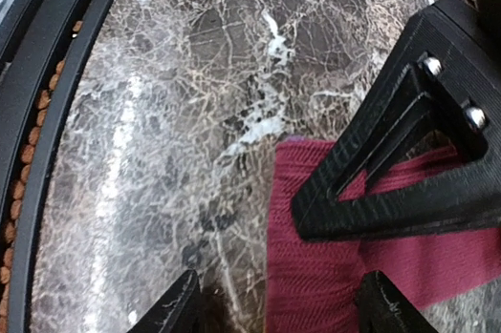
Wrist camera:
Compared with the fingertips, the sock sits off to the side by 1 cm right.
